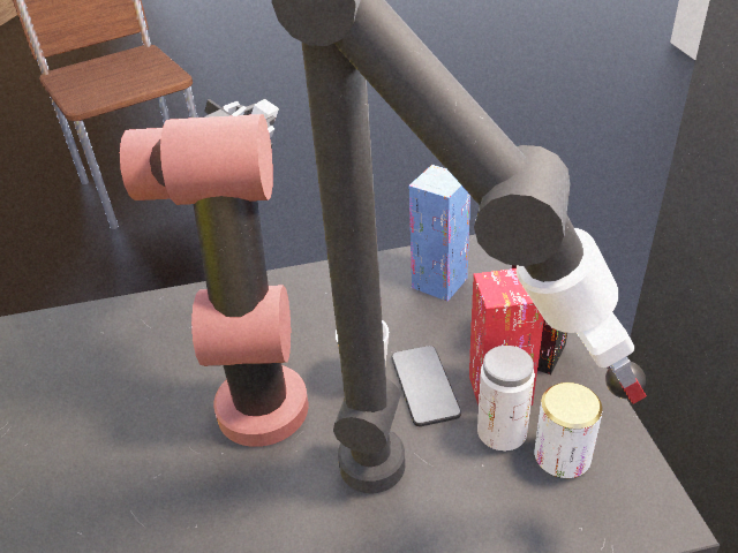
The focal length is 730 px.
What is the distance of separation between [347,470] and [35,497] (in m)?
0.42

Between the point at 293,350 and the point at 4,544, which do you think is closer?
the point at 4,544

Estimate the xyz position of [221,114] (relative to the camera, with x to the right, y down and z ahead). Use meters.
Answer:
(-0.231, -0.254, 1.146)

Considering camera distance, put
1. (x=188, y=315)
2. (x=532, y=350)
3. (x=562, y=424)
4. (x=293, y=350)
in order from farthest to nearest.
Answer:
(x=188, y=315), (x=293, y=350), (x=532, y=350), (x=562, y=424)

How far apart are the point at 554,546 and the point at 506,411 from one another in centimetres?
16.8

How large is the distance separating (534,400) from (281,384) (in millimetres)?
364

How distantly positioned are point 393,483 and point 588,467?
0.26 m

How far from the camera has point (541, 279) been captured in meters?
0.61

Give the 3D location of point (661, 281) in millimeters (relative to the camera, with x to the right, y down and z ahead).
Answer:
(596, 11, 1488)

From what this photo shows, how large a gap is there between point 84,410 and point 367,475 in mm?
454

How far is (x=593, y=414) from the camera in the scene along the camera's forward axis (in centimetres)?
89.2

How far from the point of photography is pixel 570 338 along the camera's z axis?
1.15m

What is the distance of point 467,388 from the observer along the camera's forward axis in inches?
42.51

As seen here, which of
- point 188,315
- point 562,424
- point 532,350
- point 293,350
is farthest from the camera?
point 188,315

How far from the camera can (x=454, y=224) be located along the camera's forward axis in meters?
1.15

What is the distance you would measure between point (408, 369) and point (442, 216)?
0.790 ft

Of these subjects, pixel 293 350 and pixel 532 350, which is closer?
pixel 532 350

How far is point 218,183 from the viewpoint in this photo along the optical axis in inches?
32.69

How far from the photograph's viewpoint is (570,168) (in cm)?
277.7

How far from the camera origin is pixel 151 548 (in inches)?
35.77

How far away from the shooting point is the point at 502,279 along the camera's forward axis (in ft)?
3.14

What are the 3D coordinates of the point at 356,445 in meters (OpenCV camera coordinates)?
(-0.015, 0.208, 0.899)
